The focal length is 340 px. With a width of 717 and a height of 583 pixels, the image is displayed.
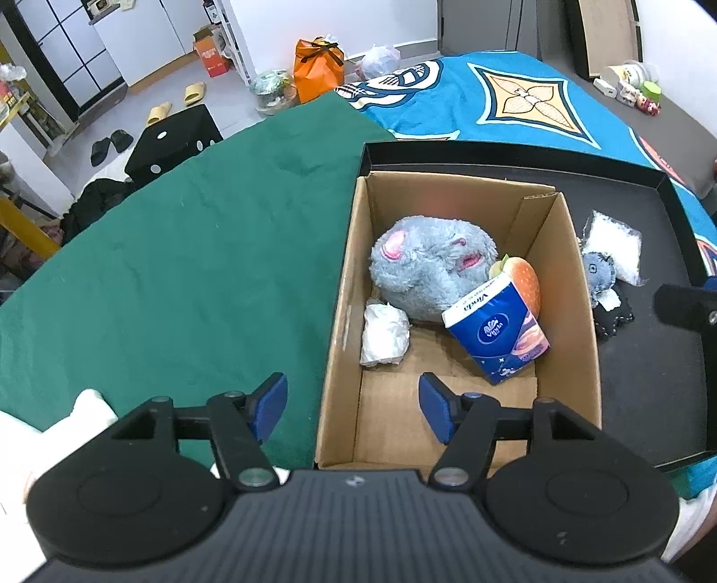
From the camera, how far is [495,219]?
24.1 cm

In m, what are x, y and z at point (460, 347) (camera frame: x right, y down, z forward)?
(0.087, 0.039, 0.259)

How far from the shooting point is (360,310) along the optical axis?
0.23 meters

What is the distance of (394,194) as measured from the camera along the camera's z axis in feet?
0.79

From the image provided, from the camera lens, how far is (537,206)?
8.64 inches

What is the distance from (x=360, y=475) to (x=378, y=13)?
1613 mm

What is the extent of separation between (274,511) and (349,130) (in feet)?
1.46

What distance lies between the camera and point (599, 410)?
13.8cm

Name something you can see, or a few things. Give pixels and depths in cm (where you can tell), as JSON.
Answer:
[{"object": "black tray", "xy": [649, 395]}, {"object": "grey plush mouse", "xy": [429, 265], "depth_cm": 20.7}, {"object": "black dice stool", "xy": [172, 143], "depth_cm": 85.7}, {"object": "burger toy", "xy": [522, 278], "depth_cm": 21.8}, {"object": "white cloth", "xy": [85, 412], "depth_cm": 25.8}, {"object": "green cloth", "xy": [179, 268], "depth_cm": 35.5}]

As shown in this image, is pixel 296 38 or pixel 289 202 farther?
pixel 296 38

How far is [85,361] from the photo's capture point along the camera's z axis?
1.055 feet

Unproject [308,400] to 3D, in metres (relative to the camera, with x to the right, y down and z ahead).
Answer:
(-0.037, 0.085, 0.270)

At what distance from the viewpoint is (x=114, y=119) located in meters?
1.59

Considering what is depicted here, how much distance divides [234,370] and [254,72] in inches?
52.68

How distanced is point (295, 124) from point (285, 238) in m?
0.21

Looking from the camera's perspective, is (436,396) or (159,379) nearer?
(436,396)

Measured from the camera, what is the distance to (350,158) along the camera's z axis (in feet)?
1.26

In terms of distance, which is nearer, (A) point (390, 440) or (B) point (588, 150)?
(A) point (390, 440)
